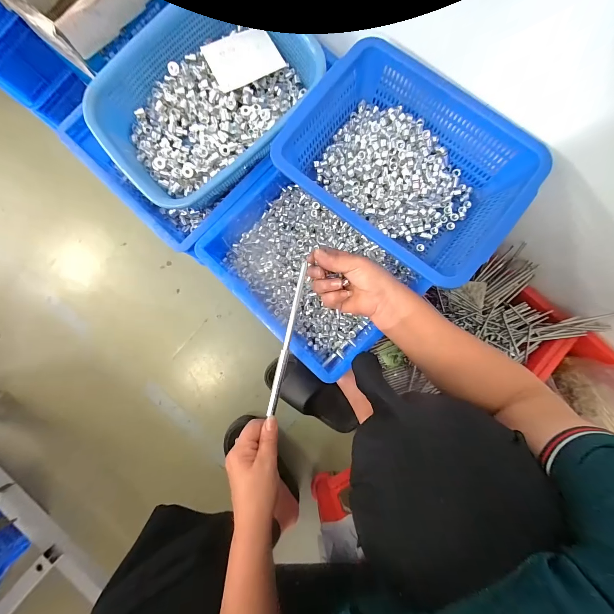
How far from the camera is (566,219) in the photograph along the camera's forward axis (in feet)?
1.416

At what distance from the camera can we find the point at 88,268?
2.534ft

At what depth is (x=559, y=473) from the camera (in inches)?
7.83

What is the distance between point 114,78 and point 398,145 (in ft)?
1.477

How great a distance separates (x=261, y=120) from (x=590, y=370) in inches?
33.19

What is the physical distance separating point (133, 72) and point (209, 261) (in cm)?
33.0

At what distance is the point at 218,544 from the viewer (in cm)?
35.3

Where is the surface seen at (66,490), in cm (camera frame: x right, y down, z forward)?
(-64.6, 49.3, 74.8)

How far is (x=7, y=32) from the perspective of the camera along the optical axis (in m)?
0.489

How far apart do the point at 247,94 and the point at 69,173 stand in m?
0.603

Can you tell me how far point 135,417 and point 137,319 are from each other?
0.261 meters

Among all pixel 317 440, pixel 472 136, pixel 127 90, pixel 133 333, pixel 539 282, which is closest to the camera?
pixel 472 136

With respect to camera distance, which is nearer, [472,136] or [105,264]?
[472,136]

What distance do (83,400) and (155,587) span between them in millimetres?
621

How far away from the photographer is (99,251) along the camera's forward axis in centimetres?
77.0

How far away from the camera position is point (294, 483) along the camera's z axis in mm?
696

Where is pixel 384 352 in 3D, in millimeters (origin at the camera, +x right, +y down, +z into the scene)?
(165, 97, 594)

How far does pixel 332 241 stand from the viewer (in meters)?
0.490

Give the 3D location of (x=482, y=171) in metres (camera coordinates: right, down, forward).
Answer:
(0.263, -0.204, 0.418)

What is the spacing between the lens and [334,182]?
1.437ft

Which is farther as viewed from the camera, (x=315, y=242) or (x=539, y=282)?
(x=539, y=282)

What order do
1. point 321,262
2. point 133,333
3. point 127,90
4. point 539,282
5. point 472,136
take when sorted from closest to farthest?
1. point 321,262
2. point 472,136
3. point 127,90
4. point 539,282
5. point 133,333

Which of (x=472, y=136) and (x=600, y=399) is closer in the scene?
(x=472, y=136)
